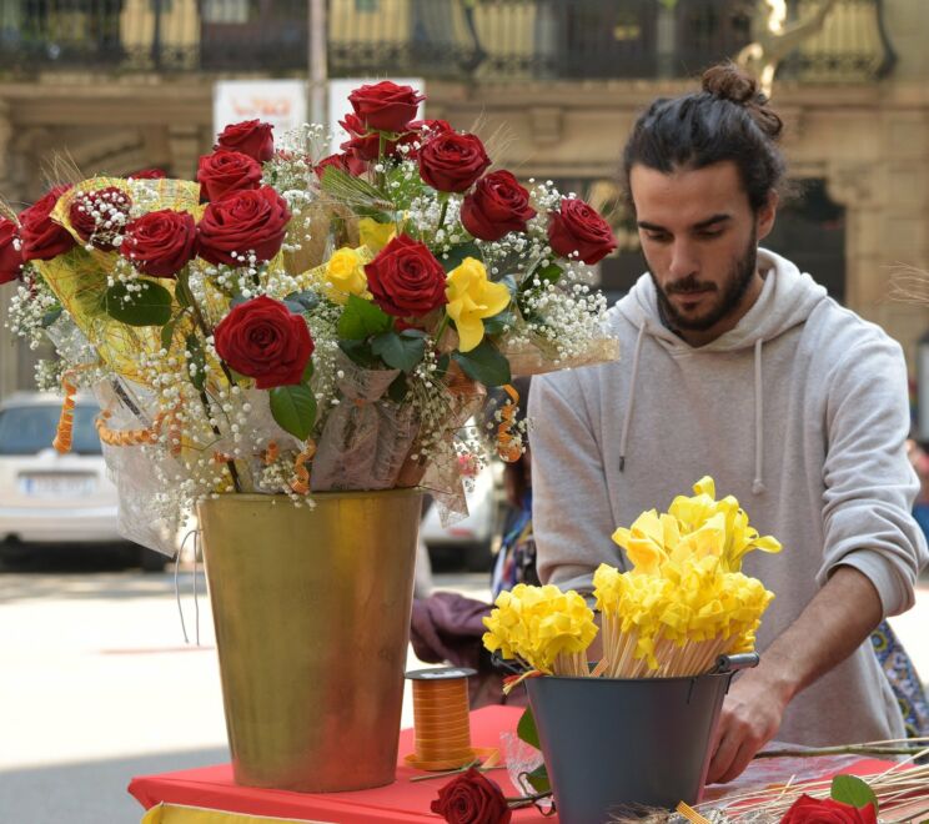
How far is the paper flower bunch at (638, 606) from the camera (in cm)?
374.3
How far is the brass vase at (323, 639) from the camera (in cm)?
439.2
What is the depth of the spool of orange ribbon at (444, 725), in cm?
478.7
